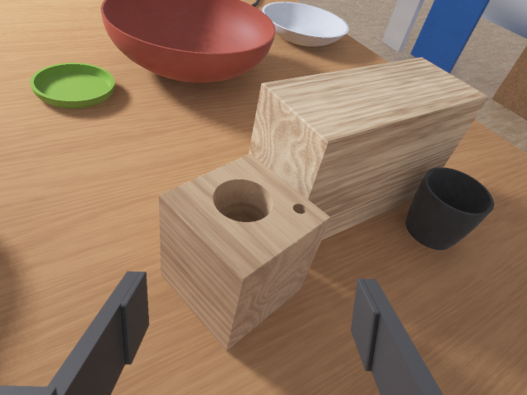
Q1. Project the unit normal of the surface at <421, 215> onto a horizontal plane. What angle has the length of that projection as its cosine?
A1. 6°

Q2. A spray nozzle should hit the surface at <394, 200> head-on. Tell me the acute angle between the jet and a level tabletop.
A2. 0°

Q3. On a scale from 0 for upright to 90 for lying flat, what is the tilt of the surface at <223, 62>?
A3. 9°

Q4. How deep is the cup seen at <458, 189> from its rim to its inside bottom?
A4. 40 mm

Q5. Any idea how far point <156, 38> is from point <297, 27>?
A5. 219 mm

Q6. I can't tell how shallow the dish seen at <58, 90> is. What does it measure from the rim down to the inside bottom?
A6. 8 mm

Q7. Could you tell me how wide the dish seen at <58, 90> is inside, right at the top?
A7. 62 mm

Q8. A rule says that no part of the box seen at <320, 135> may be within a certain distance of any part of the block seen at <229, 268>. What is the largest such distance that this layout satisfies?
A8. 13 mm

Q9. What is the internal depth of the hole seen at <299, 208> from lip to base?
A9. 6 mm

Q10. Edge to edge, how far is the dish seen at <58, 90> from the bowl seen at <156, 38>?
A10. 22 mm

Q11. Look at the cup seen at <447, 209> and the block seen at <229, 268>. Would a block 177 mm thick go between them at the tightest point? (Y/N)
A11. N

